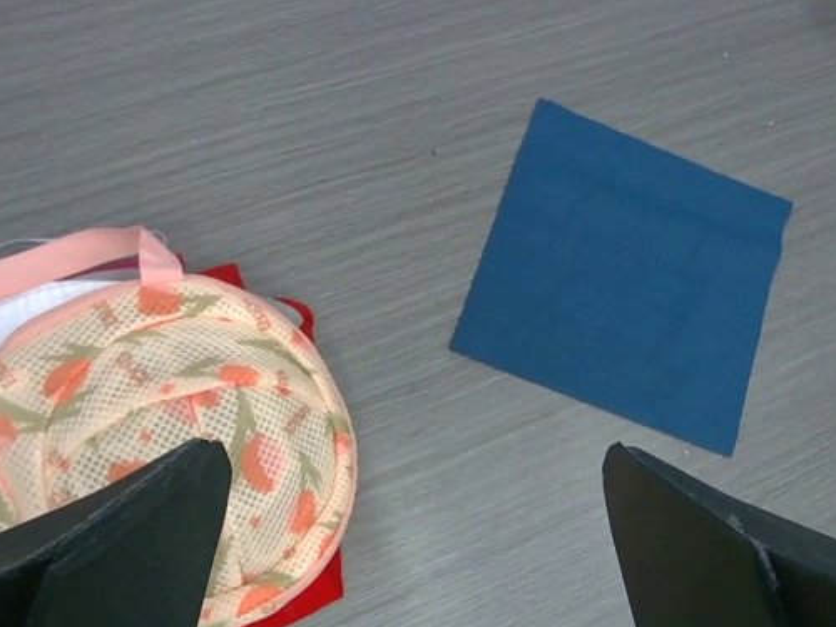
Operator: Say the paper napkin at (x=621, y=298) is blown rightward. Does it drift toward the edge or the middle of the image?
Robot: The edge
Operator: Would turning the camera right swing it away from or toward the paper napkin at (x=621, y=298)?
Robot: Toward
